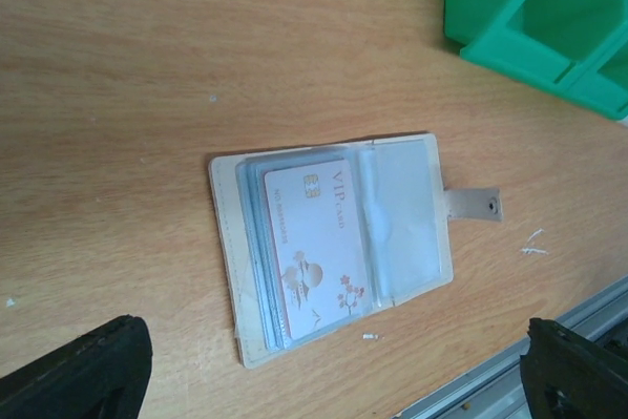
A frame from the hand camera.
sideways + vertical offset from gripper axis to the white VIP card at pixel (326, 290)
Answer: Left: 6 millimetres, then down: 68 millimetres
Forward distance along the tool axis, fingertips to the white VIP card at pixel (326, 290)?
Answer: Around 103 millimetres
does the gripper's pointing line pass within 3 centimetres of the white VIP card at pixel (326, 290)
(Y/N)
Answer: N
